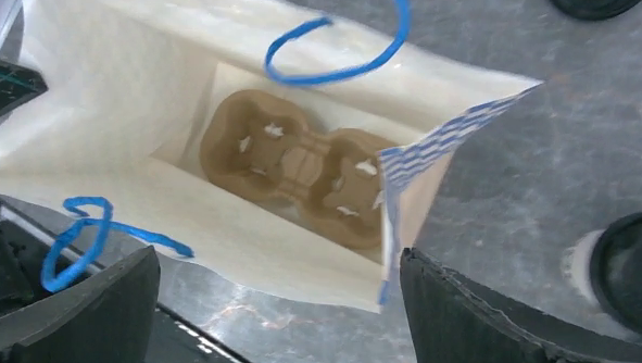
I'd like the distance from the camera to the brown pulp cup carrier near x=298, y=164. 46.0 cm
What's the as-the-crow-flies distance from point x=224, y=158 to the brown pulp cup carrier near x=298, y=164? 8.3 cm
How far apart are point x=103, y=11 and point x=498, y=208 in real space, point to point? 38.7 cm
